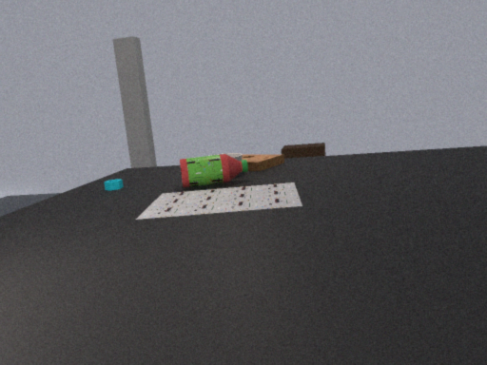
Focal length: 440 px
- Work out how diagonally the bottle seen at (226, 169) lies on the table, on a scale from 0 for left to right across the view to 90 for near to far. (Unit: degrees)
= 10
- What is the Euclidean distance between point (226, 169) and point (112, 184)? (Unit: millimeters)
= 297
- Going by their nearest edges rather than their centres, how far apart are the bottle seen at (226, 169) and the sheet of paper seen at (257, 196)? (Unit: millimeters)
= 26
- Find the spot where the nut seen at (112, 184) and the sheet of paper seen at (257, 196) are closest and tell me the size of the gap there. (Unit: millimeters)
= 164
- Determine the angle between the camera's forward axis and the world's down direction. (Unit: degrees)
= 79
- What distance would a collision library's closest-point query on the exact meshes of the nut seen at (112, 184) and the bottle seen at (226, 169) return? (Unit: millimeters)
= 164
